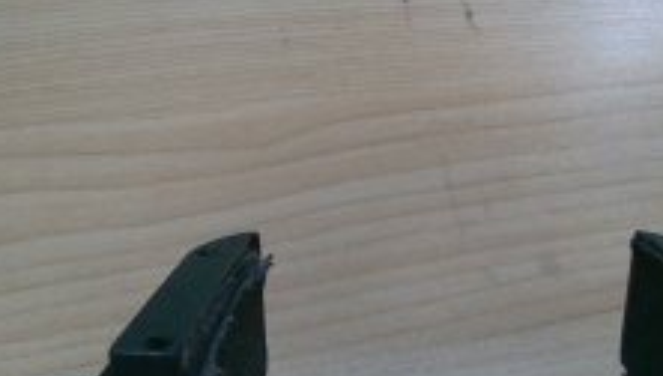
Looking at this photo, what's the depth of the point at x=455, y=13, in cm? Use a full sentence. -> The point at x=455, y=13 is at a depth of 23.0 centimetres.
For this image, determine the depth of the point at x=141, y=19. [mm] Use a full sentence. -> The point at x=141, y=19 is at a depth of 235 millimetres.
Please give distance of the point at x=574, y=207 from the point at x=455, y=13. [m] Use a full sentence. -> As the crow flies, the point at x=574, y=207 to the point at x=455, y=13 is 0.088 metres.
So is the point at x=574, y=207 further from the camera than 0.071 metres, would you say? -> yes
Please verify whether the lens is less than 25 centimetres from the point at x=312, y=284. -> yes
